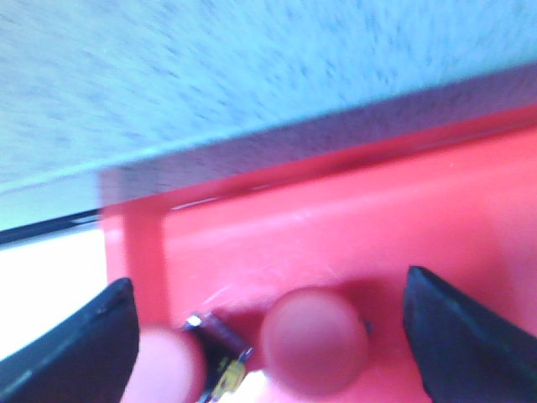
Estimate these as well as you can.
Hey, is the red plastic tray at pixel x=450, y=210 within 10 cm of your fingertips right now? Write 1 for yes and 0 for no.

0

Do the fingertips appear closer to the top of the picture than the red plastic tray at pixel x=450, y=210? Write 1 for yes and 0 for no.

0

